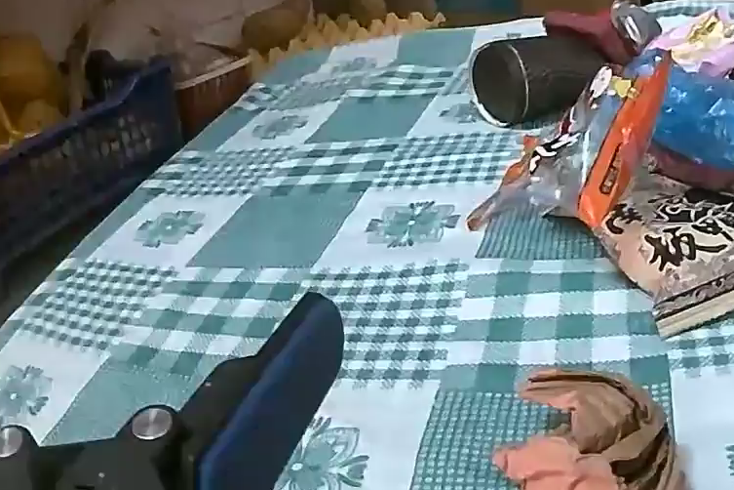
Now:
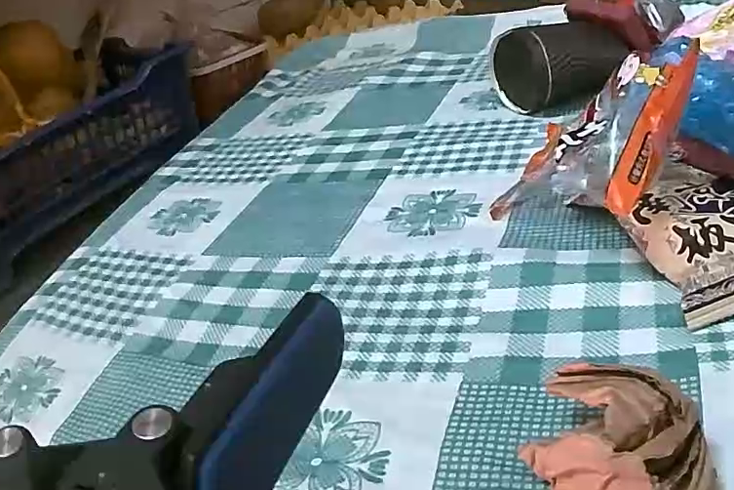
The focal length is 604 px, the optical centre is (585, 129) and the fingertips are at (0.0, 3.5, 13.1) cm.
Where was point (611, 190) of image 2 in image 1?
[584, 201]
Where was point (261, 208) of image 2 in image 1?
[244, 220]
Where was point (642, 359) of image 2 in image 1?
[615, 366]
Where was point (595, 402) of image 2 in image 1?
[564, 406]
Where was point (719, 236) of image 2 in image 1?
[691, 245]
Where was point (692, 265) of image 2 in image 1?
[664, 274]
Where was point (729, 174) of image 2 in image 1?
[702, 184]
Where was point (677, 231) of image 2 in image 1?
[649, 241]
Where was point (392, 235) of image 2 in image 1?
[372, 246]
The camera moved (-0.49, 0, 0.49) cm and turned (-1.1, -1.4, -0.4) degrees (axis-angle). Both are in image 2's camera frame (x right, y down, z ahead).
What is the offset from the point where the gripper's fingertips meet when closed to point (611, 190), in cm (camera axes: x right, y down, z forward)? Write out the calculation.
Match in image 1: (584, 201)
Lens distortion: small
Without the rotation = (584, 201) rotated by (1.1, 1.4, 0.4) degrees = (598, 189)
Parallax in x = 598 - 611 = -13 px
Pixels from centre = 598 - 585 = 13 px
Depth = (focal length · move right - pixels from centre · move ahead) / parallax = (604 · (-0.49) - 13 · 0.49) / (-13) = (-295.96 - 6.37) / (-13) = -302.33 / (-13) = 23.3 cm
Right of the camera = (x - centre x) · depth / focal length = (611 - 585) · 23.3 / 604 = 1.0 cm
Down from the camera = (y - centre y) · depth / focal length = (190 - 129) · 23.3 / 604 = 2.4 cm
From the fingertips = (right, down, depth) - fingertips = (1.0, 2.4, 23.3) - (0.0, 3.5, 13.1) = (1.0, -1.1, 10.2) cm
Would the fingertips close on that exact spot? no
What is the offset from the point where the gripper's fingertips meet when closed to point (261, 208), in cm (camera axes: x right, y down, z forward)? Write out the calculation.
Match in image 1: (244, 220)
Lens distortion: too large to triangulate
Estimated depth ≈ 30.3 cm
Right of the camera ≈ -18.2 cm
Down from the camera ≈ 4.5 cm
From the fingertips = (right, down, depth) - fingertips = (-18.2, 4.5, 30.3) - (0.0, 3.5, 13.1) = (-18.2, 1.0, 17.2) cm
Would the fingertips close on that exact spot? no
